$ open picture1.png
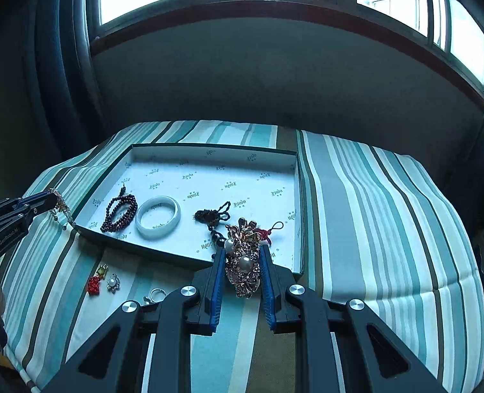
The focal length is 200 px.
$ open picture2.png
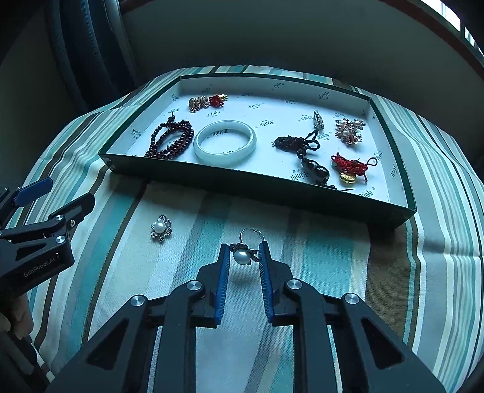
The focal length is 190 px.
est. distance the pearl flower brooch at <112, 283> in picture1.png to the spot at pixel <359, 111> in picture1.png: 86.7 centimetres.
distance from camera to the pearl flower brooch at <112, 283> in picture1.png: 18.4 centimetres.
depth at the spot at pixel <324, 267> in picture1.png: 20.6 centimetres.
